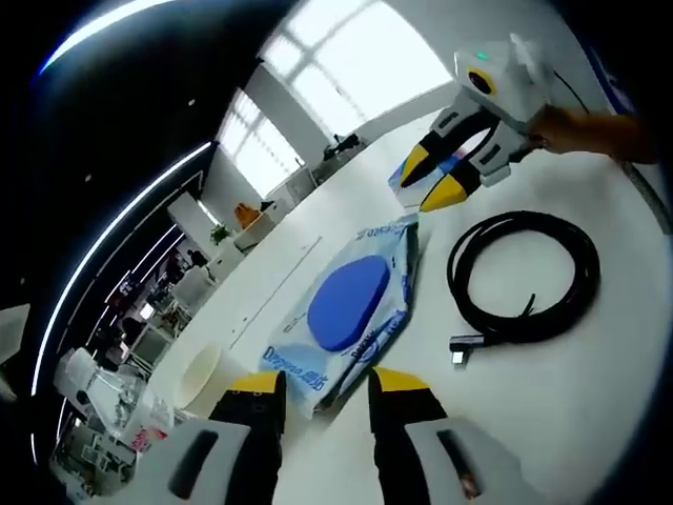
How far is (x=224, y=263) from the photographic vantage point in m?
2.905

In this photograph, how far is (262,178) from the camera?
4.100 m

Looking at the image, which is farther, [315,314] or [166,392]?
[166,392]

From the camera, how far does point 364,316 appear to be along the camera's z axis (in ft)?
0.648

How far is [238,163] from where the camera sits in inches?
163.64

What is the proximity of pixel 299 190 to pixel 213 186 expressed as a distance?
12.201ft

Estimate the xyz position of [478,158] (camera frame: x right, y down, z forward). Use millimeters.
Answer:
(128, -96, 146)

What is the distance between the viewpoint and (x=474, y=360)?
0.112 metres

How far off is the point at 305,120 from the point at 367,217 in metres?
2.988

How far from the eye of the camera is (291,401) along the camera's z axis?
17.4 centimetres

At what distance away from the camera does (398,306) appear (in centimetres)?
18.5

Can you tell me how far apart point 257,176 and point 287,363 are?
15.303ft

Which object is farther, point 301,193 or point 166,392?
point 301,193

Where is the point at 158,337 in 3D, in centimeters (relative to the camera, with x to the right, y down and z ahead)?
(-202.8, 81.1, 192.0)

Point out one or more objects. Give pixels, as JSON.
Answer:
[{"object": "white table", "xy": [567, 411]}]

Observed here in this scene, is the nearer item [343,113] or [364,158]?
[364,158]

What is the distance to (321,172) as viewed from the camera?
8.414ft

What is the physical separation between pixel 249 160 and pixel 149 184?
2112 mm
